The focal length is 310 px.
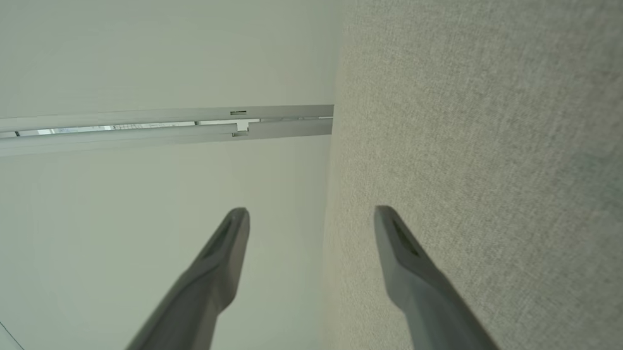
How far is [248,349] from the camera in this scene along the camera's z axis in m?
1.055

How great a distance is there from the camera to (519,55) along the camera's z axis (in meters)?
0.130

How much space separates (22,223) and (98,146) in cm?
27.8

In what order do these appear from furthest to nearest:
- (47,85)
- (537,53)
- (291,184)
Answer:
(291,184)
(47,85)
(537,53)

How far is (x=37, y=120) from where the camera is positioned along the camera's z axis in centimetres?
56.0

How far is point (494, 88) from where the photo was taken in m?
0.143

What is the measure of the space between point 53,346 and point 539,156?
1.230 metres

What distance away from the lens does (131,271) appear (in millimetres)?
778

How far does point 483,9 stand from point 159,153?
2.123ft

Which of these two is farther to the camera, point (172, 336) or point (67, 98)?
point (67, 98)

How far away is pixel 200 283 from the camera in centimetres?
7.5

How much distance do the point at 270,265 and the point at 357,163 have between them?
661 mm

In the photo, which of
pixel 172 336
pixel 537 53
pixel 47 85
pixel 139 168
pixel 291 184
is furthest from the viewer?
pixel 291 184

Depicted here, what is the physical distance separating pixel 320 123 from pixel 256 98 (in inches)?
5.95

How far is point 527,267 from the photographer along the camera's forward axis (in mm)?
132

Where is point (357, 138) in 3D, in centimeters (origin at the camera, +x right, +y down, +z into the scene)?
(4.3, -3.4, 30.1)

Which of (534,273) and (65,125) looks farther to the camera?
(65,125)

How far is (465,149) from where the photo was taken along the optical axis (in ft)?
0.528

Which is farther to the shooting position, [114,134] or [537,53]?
[114,134]

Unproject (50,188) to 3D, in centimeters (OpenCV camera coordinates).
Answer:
(-55.6, 2.8, 62.8)

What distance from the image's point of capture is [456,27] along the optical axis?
0.536 ft

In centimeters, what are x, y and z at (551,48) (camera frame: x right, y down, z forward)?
(8.9, -4.7, 11.7)

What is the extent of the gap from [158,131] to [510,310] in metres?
0.652
